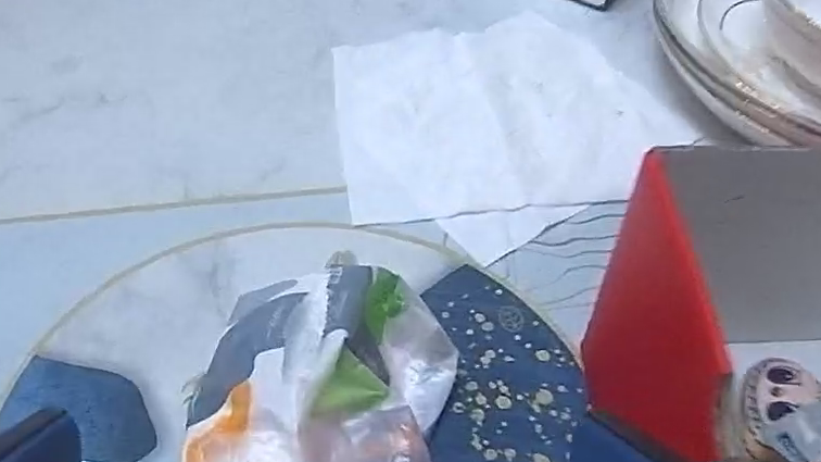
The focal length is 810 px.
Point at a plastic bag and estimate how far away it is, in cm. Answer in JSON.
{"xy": [319, 397], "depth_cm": 23.0}
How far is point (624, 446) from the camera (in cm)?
11.3
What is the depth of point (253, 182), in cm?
39.2
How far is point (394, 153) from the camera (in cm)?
40.0
